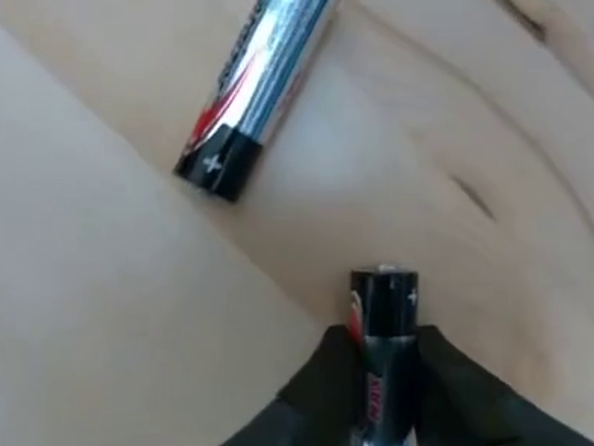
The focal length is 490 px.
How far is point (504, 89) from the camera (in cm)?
9.1
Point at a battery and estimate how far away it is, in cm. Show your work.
Location: (260, 80)
Opposite edges: (223, 71), (286, 102)
Size in pixels = √((286 - 223)² + (102 - 71)²) = 70 px
True size ≈ 1.2 cm
Depth = focal length × true size / size in pixels = 490 × 1.2 / 70 = 8.4 cm
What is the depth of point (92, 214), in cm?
8.9
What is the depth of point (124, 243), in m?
0.090
